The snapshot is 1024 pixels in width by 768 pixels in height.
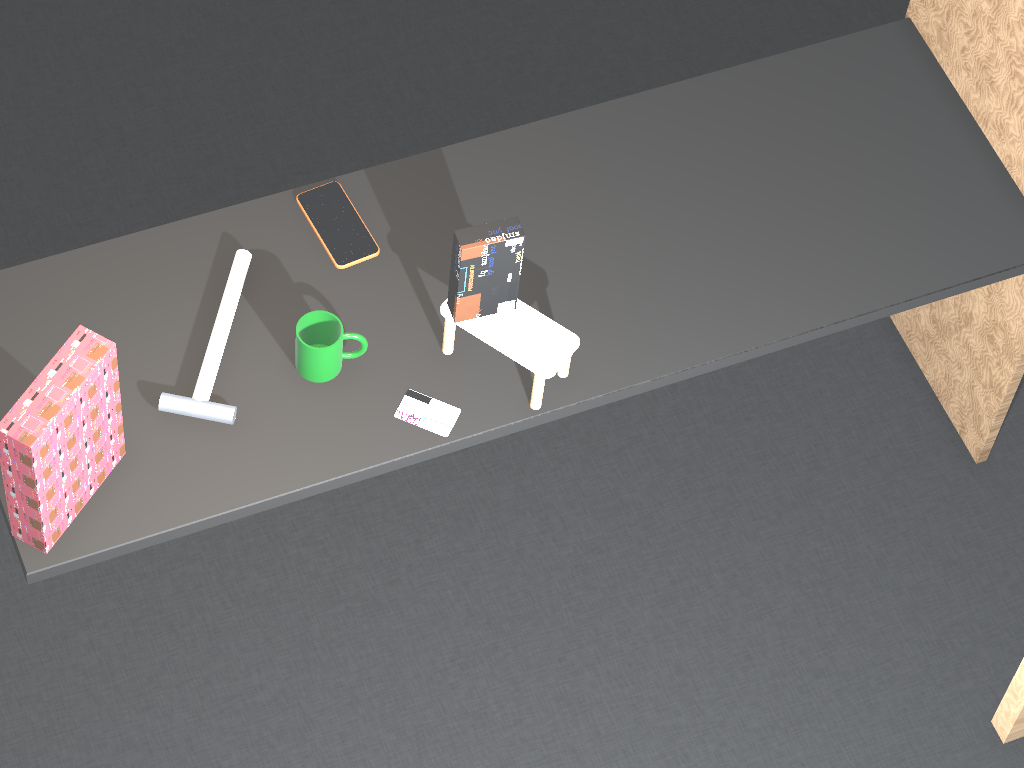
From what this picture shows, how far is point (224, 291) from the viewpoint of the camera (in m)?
3.930

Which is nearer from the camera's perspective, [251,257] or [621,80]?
[251,257]

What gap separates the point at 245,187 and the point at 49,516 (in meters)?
1.335

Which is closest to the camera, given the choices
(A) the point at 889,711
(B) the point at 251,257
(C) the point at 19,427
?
(C) the point at 19,427

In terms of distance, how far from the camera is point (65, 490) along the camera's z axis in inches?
143.02

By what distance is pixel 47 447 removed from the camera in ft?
11.478

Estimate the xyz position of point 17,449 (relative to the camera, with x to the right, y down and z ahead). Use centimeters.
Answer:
(-65.5, 8.7, 347.2)

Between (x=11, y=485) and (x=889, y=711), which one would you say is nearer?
(x=11, y=485)

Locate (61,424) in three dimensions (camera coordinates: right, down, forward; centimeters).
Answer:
(-60.2, 5.4, 350.6)

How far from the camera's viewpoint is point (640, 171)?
414.1cm

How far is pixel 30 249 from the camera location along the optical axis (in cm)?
471.9

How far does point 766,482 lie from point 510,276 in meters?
0.960

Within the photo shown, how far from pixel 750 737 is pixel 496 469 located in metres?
0.648

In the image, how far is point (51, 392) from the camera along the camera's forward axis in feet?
11.472

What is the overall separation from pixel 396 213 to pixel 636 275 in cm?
38.4

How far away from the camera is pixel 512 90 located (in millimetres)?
5009

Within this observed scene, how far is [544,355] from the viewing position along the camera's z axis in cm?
381.3
